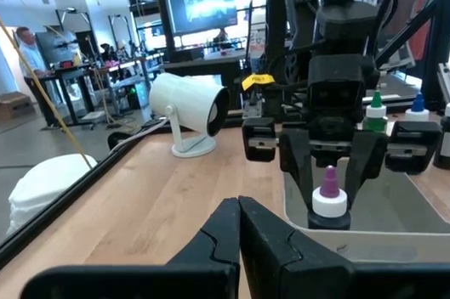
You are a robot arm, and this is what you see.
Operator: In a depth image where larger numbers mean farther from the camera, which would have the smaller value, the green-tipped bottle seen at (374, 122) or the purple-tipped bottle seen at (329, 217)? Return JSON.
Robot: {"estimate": "the purple-tipped bottle"}
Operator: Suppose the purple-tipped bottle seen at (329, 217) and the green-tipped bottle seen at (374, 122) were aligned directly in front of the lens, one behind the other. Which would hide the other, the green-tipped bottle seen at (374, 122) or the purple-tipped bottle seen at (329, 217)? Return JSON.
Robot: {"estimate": "the purple-tipped bottle"}
